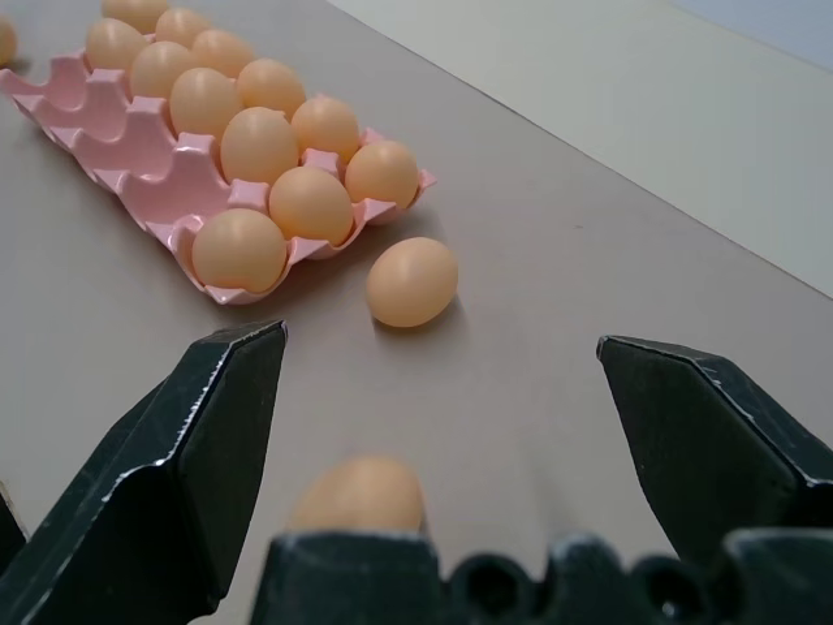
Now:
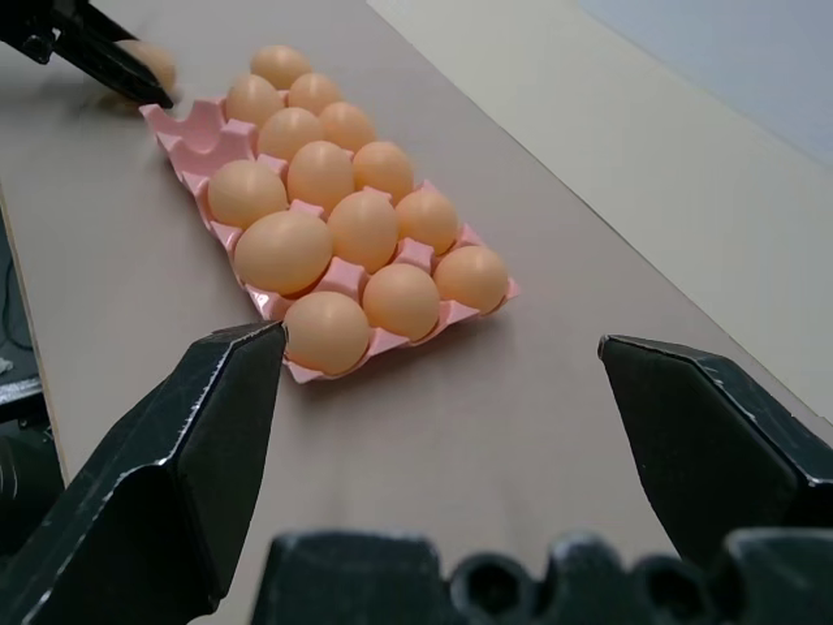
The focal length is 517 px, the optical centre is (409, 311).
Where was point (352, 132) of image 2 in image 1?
[228, 56]
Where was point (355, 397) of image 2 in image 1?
[289, 312]
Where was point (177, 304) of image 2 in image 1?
[81, 264]
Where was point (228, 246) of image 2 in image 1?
[119, 190]
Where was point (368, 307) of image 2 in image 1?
[279, 219]
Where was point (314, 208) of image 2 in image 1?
[204, 138]
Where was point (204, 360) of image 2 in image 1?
on the gripper
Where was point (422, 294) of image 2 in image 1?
[333, 199]
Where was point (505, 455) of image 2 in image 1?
[448, 331]
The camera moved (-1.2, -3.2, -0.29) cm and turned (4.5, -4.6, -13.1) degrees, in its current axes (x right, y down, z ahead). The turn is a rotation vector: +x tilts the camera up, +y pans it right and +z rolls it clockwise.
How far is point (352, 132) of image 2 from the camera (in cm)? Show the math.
Same point in image 1: (228, 56)
Lens distortion: small
Without the rotation = (228, 56) rotated by (-4.5, 4.6, 13.1) degrees = (333, 81)
Parallax in y = 81 - 132 = -51 px
Pixels from centre = 81 - 311 = -230 px
Depth = (focal length × move down - pixels from centre × move ahead) / parallax = (517 × (-3.2) - (-230) × (-0.29)) / (-51) = (-1654.4 - 66.7) / (-51) = -1721.1 / (-51) = 33.7 cm
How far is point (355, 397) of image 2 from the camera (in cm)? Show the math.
Same point in image 1: (289, 312)
Lens distortion: small
Without the rotation = (289, 312) rotated by (-4.5, 4.6, 13.1) degrees = (330, 330)
Parallax in y = 330 - 397 = -67 px
Pixels from centre = 330 - 311 = 19 px
Depth = (focal length × move down - pixels from centre × move ahead) / parallax = (517 × (-3.2) - 19 × (-0.29)) / (-67) = (-1654.4 - (-5.51)) / (-67) = -1648.89 / (-67) = 24.6 cm
